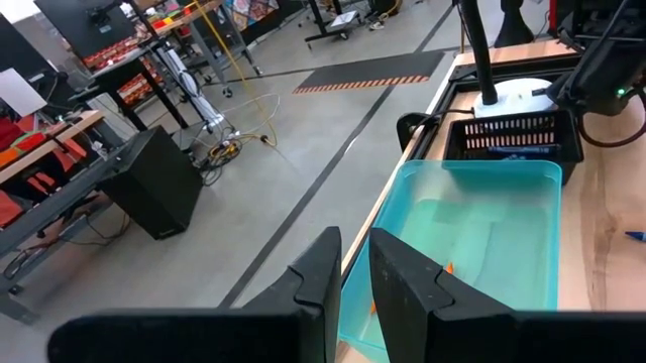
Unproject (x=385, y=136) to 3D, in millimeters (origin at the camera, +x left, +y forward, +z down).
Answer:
(-393, 2177, -319)

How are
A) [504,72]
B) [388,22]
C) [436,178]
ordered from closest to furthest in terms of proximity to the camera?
[436,178] < [504,72] < [388,22]

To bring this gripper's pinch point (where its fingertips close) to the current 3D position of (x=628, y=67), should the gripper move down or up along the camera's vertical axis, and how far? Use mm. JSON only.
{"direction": "up", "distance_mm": 139}

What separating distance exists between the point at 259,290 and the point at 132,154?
1.23 meters

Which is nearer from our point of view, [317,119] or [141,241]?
[141,241]

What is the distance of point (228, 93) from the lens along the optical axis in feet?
13.29

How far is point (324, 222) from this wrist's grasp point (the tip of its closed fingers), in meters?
1.69

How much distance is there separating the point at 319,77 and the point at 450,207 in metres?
3.21

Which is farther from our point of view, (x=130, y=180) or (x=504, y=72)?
(x=130, y=180)

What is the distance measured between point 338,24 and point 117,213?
3.29 meters

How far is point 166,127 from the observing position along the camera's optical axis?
3662 millimetres

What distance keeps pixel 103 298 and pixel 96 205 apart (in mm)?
997

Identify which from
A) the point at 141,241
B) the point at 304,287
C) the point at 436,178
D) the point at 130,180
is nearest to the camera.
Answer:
the point at 304,287

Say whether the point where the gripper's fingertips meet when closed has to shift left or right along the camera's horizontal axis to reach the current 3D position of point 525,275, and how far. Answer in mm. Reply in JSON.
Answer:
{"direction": "right", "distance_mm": 202}

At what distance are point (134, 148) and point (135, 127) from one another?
120.2cm

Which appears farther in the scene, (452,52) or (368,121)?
(452,52)

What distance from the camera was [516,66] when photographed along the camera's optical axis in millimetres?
624

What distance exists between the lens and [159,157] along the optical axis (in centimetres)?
220.7

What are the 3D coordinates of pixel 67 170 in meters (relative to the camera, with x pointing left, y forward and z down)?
(1.811, 2.263, -0.096)

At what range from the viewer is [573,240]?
35.2 centimetres

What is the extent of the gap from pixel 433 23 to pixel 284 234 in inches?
110.50

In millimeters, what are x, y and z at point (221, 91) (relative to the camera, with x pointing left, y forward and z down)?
(1371, 4285, -1227)

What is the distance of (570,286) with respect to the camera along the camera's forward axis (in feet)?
1.05

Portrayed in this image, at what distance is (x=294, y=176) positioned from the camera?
2.24 m

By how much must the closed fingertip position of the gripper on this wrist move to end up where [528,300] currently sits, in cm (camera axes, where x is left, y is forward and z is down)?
(-19.3, 21.6, 9.8)

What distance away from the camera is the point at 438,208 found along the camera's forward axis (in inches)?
17.92

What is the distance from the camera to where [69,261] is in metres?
2.55
